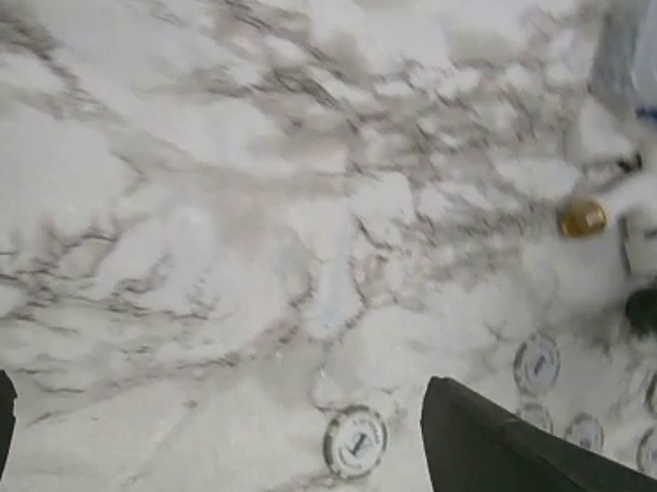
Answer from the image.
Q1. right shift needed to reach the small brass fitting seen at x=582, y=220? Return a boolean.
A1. true

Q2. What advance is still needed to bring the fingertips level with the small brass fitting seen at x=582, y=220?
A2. 22.3 cm

